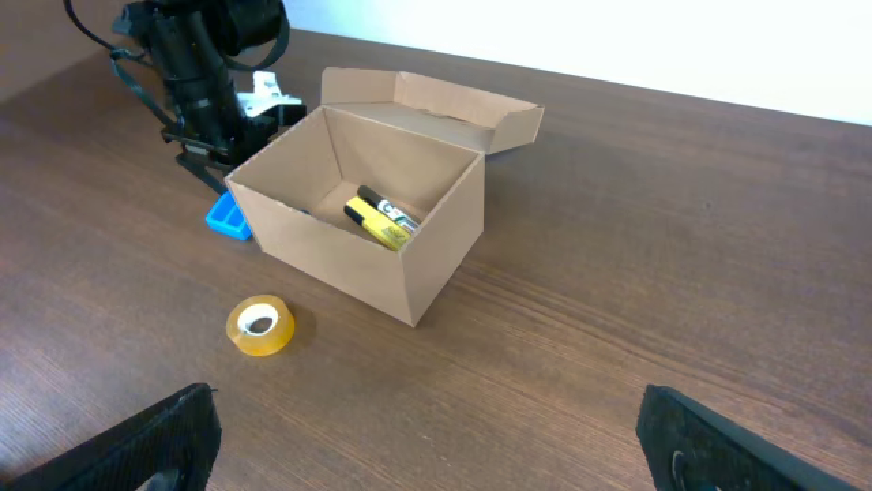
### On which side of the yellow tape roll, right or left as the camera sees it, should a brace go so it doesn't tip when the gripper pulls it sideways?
right

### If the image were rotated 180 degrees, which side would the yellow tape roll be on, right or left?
right

